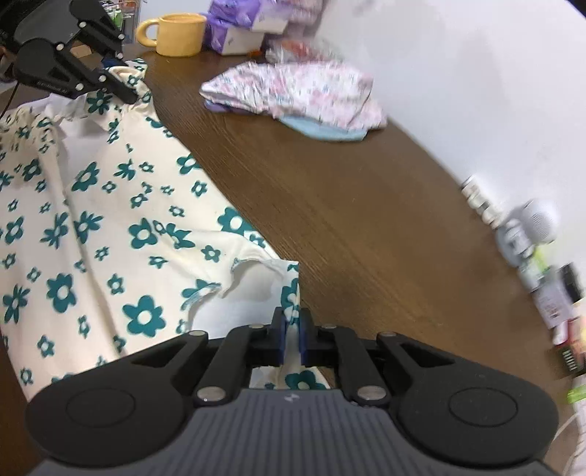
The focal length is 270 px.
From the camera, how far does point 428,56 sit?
392 millimetres

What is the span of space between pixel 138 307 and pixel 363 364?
0.536 ft

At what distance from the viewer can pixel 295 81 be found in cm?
37.8

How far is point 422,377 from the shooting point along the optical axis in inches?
2.38

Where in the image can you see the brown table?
[347,204]

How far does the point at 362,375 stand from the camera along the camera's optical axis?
6.6 cm

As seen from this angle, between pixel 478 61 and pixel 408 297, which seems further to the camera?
pixel 478 61

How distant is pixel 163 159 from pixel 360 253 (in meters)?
0.218

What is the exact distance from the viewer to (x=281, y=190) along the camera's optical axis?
0.284 m

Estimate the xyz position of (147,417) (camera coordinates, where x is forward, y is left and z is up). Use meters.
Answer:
(0.045, 0.031, -0.036)

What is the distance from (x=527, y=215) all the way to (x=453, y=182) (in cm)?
16.2

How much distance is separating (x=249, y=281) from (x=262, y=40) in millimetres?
550

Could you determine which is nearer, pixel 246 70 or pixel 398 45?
pixel 246 70

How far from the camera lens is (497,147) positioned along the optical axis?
38.7cm

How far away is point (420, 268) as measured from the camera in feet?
0.964

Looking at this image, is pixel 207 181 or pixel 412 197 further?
pixel 412 197

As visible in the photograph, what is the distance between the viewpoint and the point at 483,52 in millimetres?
309

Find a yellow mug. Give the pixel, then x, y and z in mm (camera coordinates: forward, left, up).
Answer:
(179, 35), at (360, 208, 395)

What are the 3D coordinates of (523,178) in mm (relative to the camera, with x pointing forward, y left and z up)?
(371, -437, 135)
